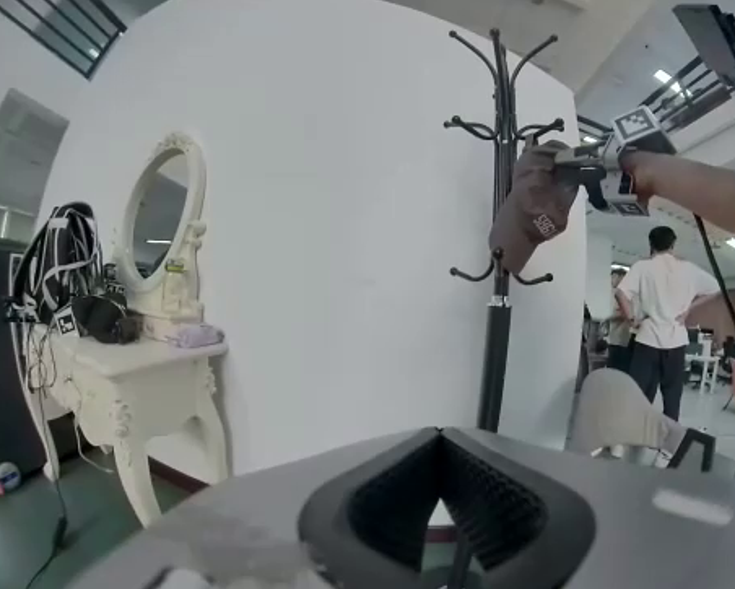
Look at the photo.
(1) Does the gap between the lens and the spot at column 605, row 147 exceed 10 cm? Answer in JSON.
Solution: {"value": true}
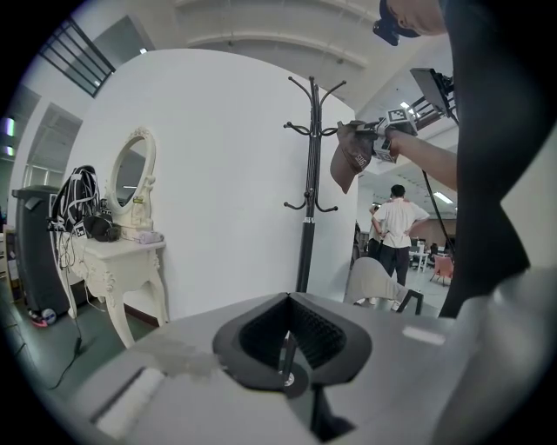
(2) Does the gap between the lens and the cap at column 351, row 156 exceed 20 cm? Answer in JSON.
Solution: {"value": true}
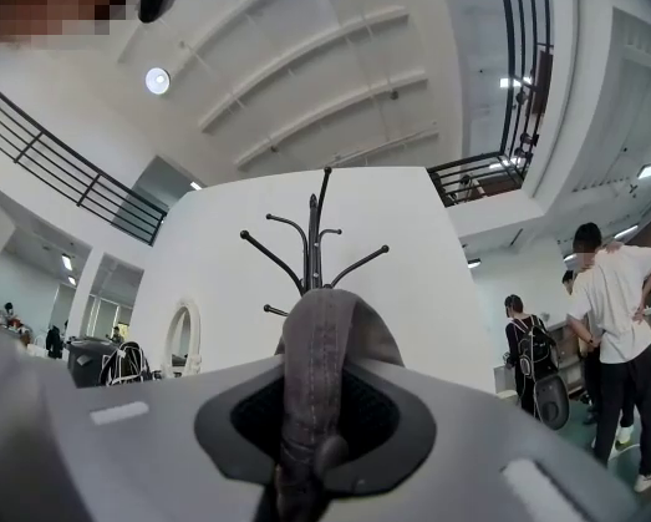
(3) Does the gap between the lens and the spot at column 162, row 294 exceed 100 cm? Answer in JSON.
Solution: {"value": true}
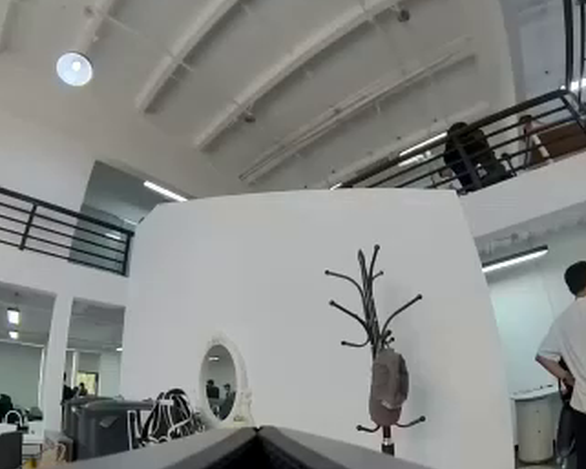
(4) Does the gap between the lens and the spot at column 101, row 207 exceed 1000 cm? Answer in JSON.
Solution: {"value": false}
